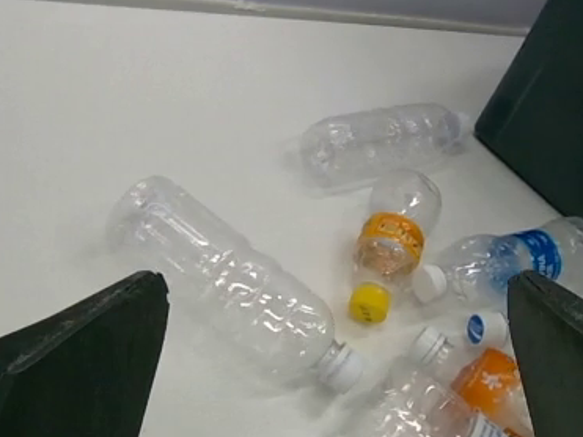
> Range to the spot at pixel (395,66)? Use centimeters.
75.6
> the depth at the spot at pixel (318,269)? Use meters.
0.523
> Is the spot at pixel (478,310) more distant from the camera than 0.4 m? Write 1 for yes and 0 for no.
1
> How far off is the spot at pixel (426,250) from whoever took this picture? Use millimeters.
577
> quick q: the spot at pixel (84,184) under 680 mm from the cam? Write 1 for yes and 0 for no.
1
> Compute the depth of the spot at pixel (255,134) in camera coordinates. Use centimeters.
60.2
